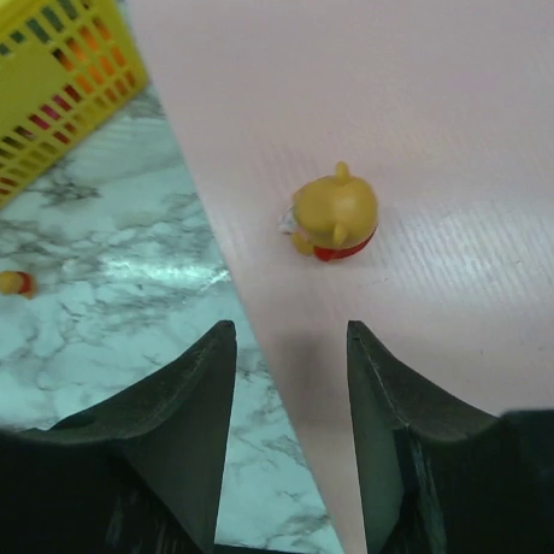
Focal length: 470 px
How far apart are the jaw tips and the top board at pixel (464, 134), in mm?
Approximately 103mm.
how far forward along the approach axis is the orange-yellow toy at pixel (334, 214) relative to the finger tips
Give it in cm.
The orange-yellow toy at pixel (334, 214): 2.1cm.
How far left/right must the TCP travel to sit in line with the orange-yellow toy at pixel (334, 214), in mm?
That's 13mm right.
